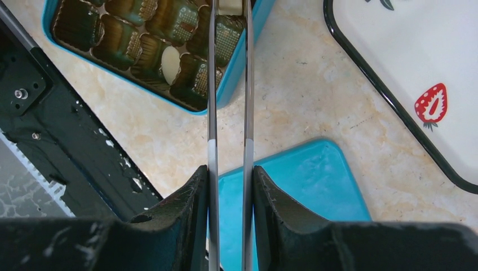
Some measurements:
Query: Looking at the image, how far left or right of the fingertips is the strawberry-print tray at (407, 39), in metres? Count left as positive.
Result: -0.164
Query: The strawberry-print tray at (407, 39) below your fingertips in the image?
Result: no
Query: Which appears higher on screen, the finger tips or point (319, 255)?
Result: the finger tips
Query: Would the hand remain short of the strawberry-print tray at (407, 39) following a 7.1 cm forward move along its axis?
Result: yes
